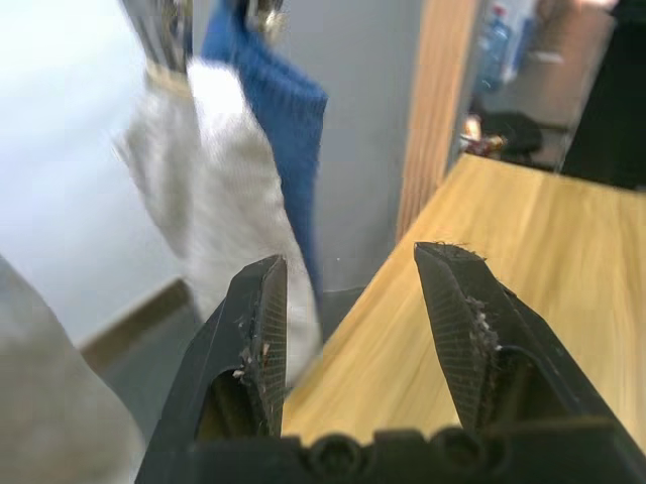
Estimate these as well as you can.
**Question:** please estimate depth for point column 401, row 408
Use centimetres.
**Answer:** Point column 401, row 408 sits about 24.2 centimetres away.

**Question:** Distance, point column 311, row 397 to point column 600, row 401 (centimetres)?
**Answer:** About 20.4 centimetres, straight-line.

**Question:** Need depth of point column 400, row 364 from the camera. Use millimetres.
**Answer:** Approximately 263 millimetres.

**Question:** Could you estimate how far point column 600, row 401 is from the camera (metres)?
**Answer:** Approximately 0.063 metres.

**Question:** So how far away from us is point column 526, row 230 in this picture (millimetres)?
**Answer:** Maybe 385 millimetres.

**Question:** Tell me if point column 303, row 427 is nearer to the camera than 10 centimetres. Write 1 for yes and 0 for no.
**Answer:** 0

